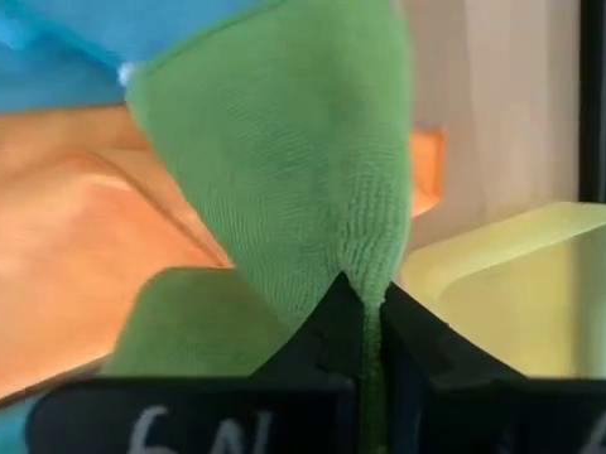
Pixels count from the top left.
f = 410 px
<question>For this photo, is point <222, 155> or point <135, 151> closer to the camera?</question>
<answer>point <222, 155></answer>
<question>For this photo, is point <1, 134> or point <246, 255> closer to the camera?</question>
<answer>point <246, 255></answer>
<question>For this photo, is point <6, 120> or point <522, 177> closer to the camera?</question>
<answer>point <6, 120></answer>
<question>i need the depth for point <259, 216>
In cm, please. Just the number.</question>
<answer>13.1</answer>
